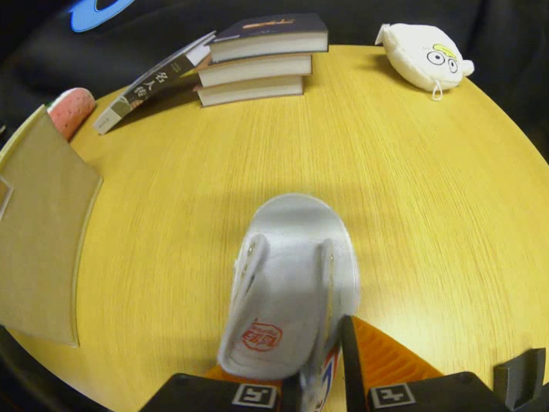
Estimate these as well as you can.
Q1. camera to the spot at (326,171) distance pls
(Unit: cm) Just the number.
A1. 25.9

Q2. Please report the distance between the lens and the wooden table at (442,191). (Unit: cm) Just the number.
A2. 22.0

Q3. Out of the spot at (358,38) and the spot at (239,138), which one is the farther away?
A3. spot at (358,38)

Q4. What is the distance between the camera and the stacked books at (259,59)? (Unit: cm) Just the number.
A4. 29.6

